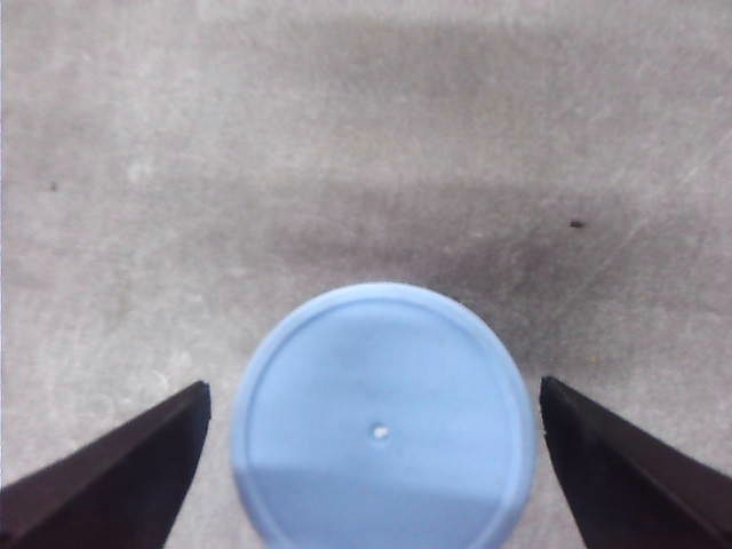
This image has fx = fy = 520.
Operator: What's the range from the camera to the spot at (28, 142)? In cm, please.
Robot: Its depth is about 23.2 cm.
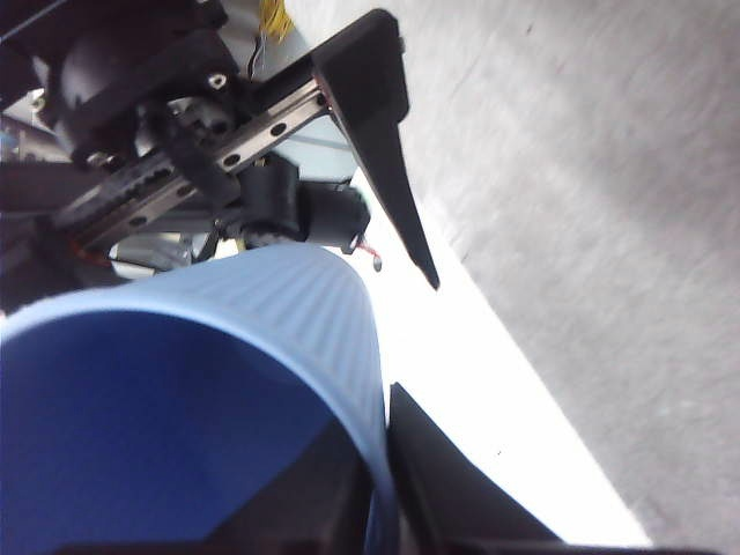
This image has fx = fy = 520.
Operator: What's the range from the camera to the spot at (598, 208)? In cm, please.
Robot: Its depth is about 29.3 cm.
